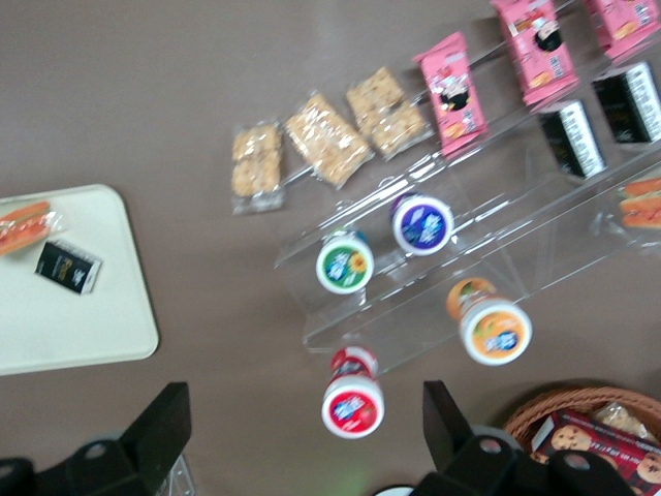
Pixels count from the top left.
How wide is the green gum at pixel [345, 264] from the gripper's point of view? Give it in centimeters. 6.1
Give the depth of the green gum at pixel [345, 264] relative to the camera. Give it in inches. 15.4
